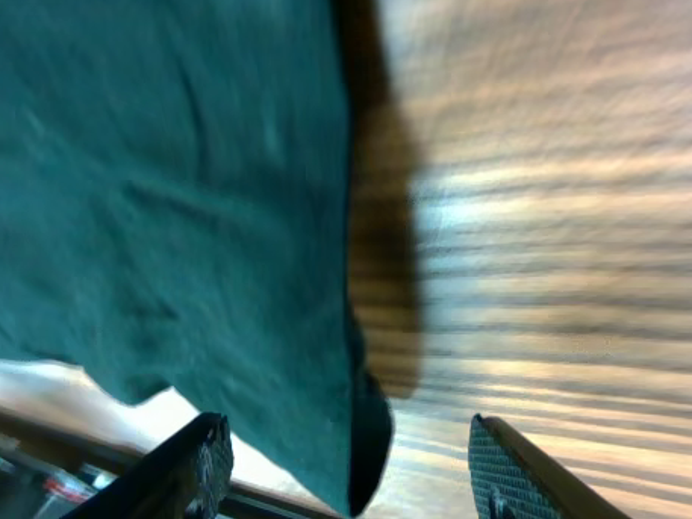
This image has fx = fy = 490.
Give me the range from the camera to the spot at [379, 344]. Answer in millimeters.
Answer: 122 mm
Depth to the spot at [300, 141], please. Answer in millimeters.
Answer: 84 mm
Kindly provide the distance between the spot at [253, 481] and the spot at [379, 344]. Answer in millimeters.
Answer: 175 mm
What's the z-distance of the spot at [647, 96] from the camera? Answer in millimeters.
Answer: 60 mm
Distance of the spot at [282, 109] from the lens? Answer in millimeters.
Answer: 81 mm
